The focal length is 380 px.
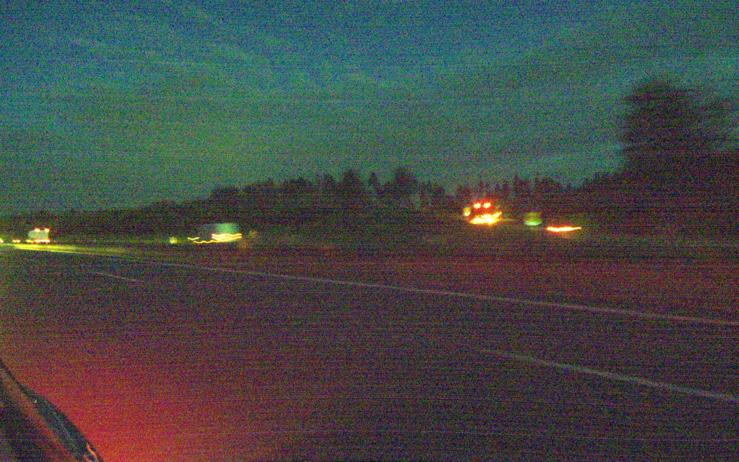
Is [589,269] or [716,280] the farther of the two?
[589,269]

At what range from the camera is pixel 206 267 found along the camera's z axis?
18.0 m

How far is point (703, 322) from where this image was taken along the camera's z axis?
5.86m

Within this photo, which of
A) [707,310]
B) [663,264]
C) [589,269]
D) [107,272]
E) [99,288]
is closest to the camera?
[707,310]

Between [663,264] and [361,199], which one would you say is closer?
[663,264]

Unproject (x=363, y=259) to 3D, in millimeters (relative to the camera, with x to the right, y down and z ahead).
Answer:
(5, 951, 12730)

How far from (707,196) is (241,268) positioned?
48143 mm

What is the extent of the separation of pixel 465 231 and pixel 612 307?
27.9 m

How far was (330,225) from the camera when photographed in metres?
52.4

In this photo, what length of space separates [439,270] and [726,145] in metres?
42.2

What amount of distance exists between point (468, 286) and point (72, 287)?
11.5m

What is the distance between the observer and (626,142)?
45460 mm

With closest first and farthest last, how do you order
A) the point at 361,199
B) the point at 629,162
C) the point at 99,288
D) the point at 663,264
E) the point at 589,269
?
the point at 663,264 < the point at 589,269 < the point at 99,288 < the point at 629,162 < the point at 361,199

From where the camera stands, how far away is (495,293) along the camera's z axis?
902cm

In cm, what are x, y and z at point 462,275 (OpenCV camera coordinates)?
(264, 120, 1026)

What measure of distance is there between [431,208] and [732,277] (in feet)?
130

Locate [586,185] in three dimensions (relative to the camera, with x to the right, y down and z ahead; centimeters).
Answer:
(3751, -719, 6484)

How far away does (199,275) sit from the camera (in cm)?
1436

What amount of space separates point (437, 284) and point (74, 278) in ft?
42.8

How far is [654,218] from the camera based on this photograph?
42.2 m

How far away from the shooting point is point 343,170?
186 ft

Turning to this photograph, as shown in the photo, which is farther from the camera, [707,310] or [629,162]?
[629,162]

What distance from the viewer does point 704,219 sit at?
122 ft
